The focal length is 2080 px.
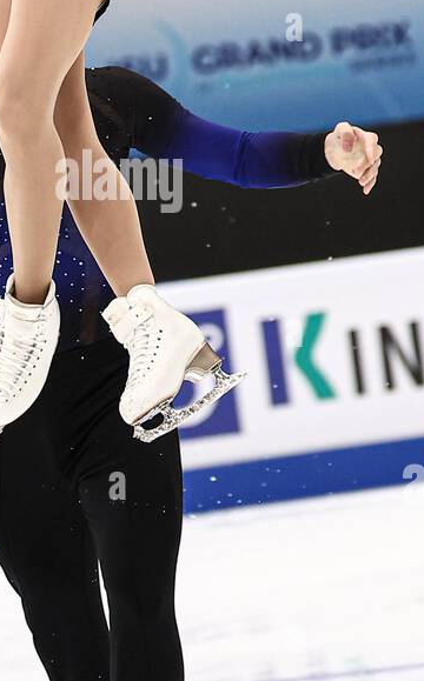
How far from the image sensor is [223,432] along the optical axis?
26.2 feet

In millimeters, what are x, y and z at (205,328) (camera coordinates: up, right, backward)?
(45, -25, -7862)

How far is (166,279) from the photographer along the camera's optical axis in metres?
8.37

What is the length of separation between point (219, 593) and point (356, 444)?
1.63 meters

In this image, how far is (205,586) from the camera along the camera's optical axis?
6773mm

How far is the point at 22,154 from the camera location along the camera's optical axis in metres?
3.25

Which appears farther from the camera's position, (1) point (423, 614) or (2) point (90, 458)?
(1) point (423, 614)

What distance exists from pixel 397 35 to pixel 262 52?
0.64m

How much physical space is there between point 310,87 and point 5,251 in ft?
18.9

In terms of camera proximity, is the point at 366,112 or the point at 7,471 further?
the point at 366,112

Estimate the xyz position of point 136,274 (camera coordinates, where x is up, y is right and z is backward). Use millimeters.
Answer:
(110, -127, -3479)

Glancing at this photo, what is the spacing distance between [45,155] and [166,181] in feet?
13.6

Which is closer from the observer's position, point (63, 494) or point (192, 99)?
point (63, 494)

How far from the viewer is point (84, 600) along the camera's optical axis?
3.65 meters

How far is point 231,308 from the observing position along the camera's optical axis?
313 inches

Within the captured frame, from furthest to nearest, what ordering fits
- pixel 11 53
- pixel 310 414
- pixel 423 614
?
pixel 310 414 → pixel 423 614 → pixel 11 53

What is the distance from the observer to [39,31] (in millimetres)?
3182

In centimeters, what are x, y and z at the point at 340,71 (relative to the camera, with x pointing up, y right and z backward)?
(120, 57, -925)

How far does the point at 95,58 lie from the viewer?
9038 millimetres

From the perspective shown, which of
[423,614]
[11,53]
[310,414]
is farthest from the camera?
[310,414]

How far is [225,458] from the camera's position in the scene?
26.3 ft

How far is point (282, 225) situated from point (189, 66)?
1.01 meters

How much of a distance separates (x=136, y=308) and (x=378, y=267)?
15.4ft
